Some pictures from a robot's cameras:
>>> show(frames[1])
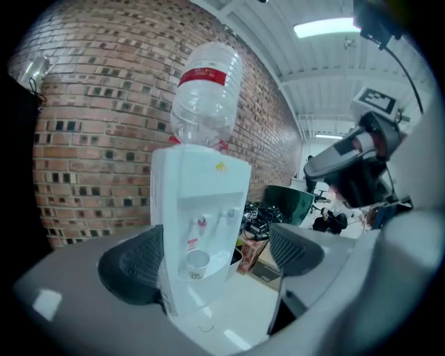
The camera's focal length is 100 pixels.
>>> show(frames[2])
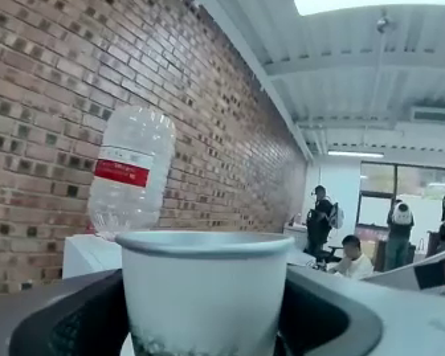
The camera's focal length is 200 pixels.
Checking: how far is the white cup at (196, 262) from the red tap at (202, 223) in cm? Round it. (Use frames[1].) 17 cm
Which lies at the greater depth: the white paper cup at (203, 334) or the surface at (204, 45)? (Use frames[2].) the surface at (204, 45)
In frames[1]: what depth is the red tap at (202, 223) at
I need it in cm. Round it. 25 cm
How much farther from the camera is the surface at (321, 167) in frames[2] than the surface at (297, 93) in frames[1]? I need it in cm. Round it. 303 cm
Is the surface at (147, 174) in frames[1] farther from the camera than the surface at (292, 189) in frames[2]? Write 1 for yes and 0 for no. 0
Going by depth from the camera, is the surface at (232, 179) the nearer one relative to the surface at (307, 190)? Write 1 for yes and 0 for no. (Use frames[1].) 1
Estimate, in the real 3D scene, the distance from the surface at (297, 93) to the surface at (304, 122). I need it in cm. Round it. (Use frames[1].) 123 cm
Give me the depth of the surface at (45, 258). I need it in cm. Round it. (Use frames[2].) 59 cm
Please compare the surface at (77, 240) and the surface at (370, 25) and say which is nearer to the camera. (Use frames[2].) the surface at (77, 240)
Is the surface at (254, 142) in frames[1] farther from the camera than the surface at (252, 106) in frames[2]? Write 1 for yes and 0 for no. 0
